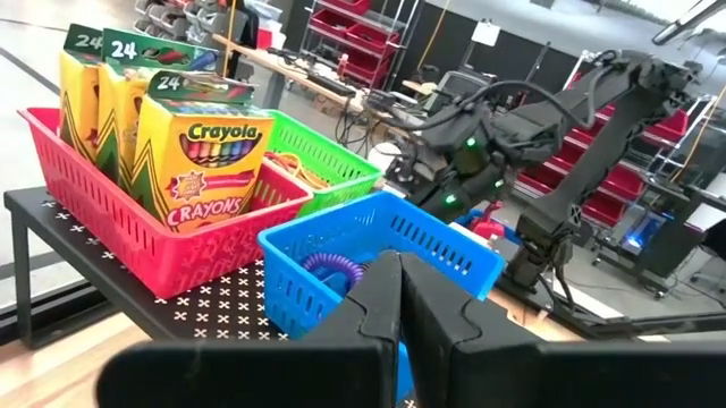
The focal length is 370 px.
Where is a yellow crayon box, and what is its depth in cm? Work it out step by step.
Position in the image: (202, 129)
Endpoints: (138, 136), (258, 172)
Size in pixels = sqrt((258 - 138)^2 + (172 - 136)^2) = 125 px
Actual size ≈ 7.5 cm
Distance from the camera = focal length * actual size / size in pixels = 370 * 7.5 / 125 = 22.2 cm
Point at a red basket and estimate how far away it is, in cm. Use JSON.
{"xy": [175, 261], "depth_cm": 18.4}
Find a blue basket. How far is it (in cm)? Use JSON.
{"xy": [369, 226], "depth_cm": 30.4}
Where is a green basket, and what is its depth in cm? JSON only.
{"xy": [344, 169], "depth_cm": 37.3}
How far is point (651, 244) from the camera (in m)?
3.329
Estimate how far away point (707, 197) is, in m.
3.061
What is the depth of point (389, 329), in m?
0.063
